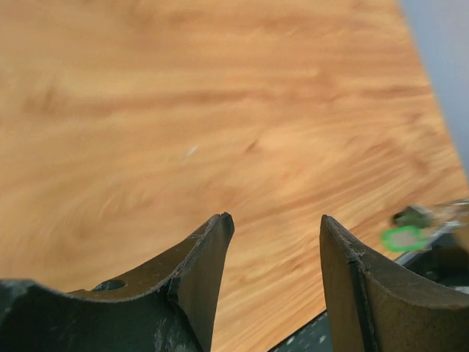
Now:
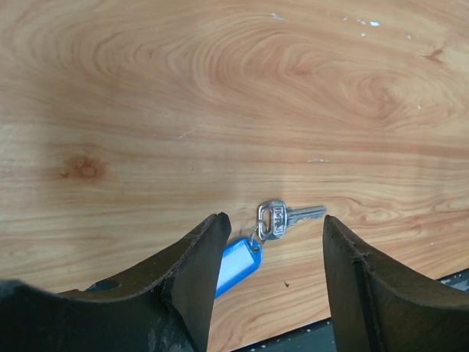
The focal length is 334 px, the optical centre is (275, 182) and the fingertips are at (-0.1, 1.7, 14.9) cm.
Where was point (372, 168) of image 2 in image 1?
[240, 238]
